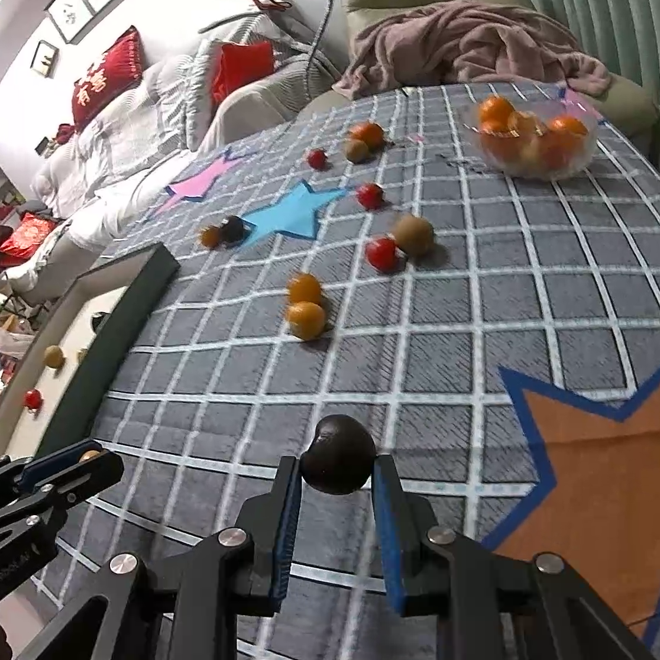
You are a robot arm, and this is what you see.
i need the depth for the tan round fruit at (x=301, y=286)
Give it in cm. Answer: I'd say 21.9 cm.
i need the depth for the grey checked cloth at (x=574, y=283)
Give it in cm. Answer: I'd say 17.0 cm.
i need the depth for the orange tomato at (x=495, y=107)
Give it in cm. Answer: I'd say 23.4 cm.
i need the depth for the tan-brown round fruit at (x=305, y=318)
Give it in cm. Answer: I'd say 20.3 cm.
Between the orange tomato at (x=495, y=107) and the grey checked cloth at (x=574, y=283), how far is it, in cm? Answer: That's roughly 19.8 cm.
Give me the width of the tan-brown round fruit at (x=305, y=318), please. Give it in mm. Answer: About 22 mm across.
